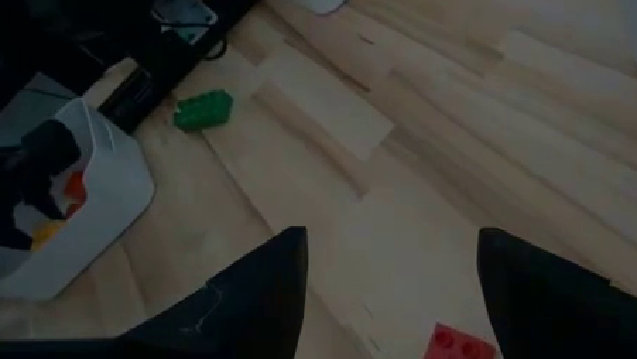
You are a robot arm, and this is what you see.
| camera depth of the spot at pixel (454,190) (centimeters) | 31.9 |
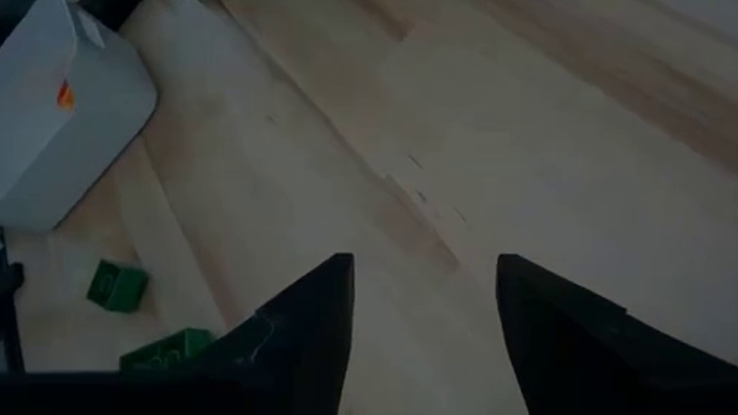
| camera depth of the spot at pixel (600,223) (centimeters) | 21.5 |
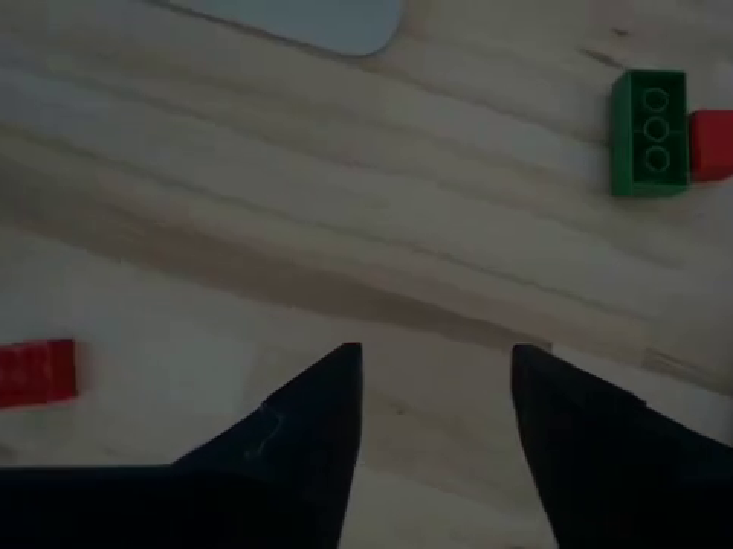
| camera depth of the spot at pixel (716,182) (centimeters) | 26.8 |
